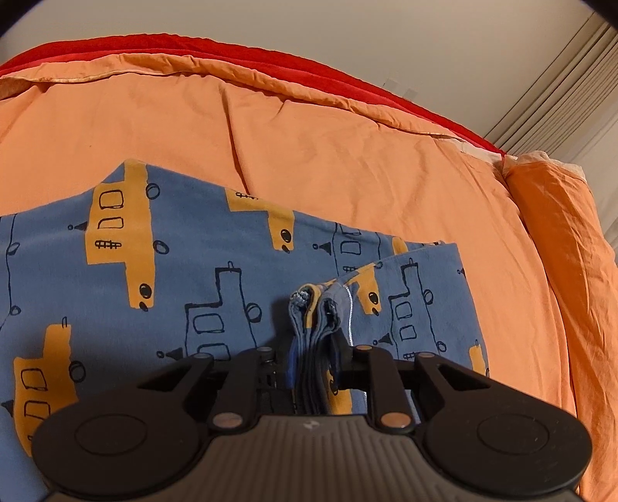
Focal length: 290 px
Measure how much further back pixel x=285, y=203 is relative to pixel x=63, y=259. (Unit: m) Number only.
0.098
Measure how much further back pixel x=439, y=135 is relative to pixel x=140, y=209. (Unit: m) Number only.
0.321
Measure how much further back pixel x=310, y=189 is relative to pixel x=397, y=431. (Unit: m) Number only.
0.179
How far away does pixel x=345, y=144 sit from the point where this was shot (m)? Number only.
0.298
